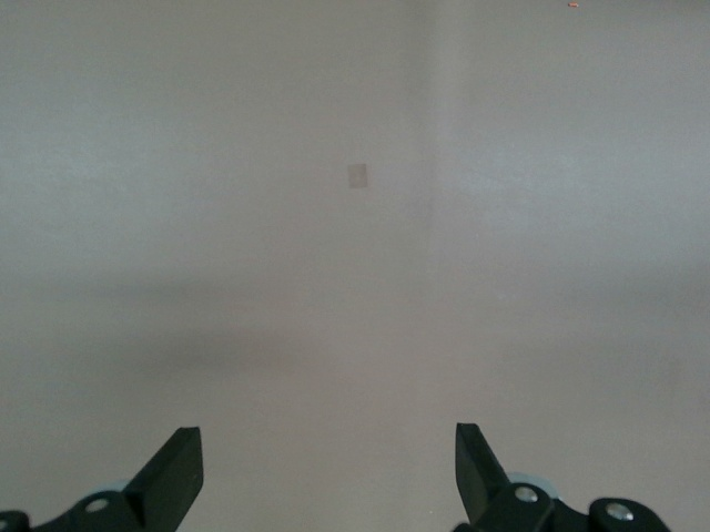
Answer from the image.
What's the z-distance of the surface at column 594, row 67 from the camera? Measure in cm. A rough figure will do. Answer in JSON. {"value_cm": 54}
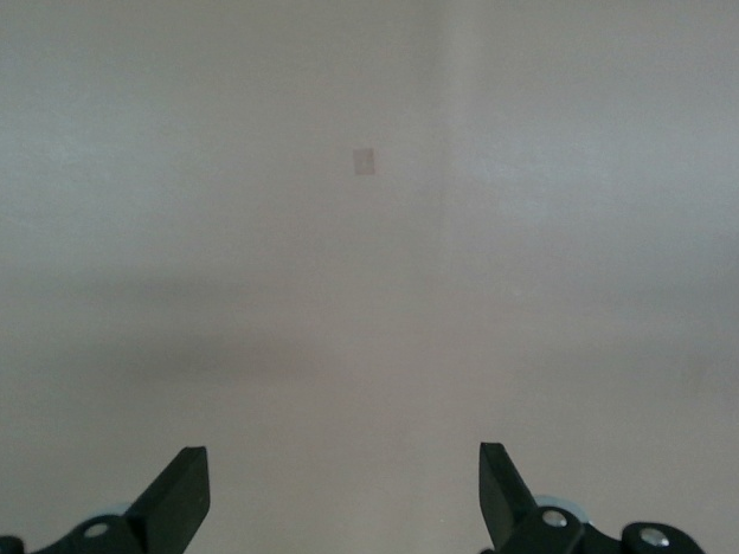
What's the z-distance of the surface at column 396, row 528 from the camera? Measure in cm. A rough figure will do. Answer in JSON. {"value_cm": 60}
